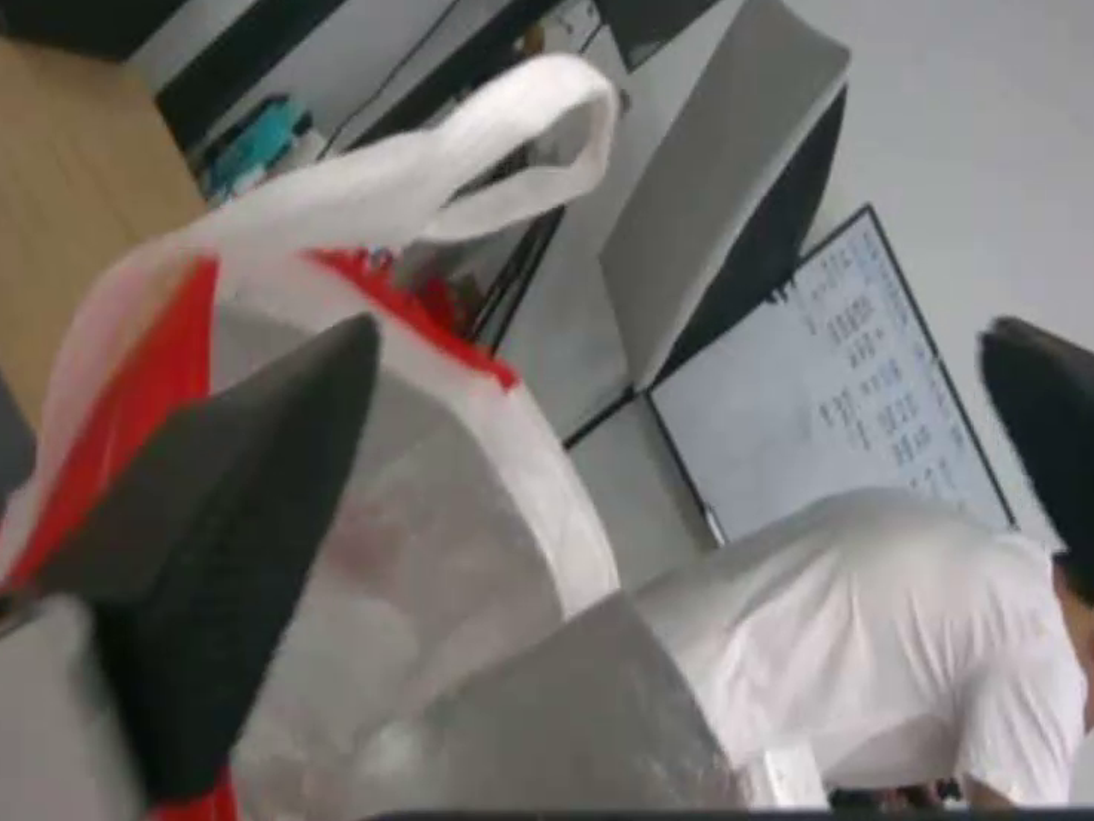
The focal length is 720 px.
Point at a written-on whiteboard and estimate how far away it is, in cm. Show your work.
Position in the image: (823, 395)
Edge pixels: (691, 477), (941, 364)
Apparent span = √((941 − 691)² + (477 − 364)²) = 274 px
Physical span ≈ 86.5 cm
Distance = focal length × physical span ÷ apparent span = 720 × 86.5 ÷ 274 = 227.3 cm
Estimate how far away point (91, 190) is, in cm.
55.2
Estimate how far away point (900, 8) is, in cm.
235.3
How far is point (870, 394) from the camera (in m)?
2.379
